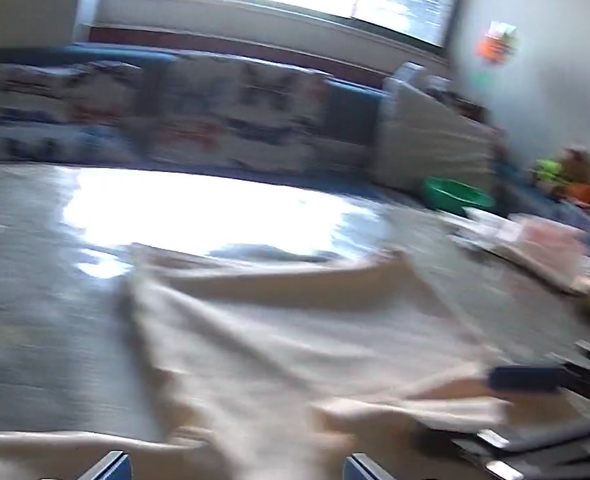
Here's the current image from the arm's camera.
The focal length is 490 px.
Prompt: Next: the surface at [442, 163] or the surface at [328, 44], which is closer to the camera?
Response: The surface at [442, 163]

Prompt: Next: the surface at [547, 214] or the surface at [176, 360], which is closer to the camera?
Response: The surface at [176, 360]

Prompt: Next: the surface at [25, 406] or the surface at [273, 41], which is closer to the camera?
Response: The surface at [25, 406]

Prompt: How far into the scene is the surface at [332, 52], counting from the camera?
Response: Around 2.66m

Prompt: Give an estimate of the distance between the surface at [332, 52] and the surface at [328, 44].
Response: Around 0.05m

